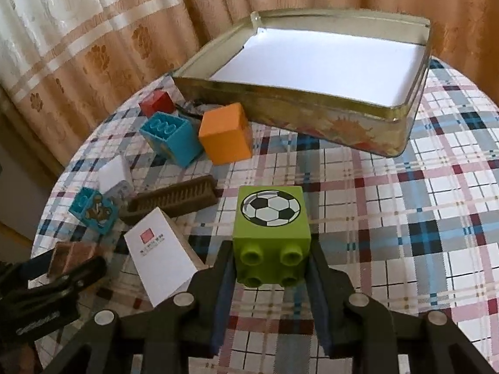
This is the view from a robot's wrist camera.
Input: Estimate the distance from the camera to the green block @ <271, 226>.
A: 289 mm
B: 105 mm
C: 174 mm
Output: B
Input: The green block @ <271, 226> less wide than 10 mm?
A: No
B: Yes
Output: A
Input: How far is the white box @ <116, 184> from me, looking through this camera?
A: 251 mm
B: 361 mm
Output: A
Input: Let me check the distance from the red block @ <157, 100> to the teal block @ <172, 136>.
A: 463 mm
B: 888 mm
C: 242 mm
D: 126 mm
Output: D
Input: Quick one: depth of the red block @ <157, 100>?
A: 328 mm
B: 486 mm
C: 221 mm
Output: A
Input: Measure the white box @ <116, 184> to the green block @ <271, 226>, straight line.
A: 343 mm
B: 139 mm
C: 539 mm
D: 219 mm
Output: D
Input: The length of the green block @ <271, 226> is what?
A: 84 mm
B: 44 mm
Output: B
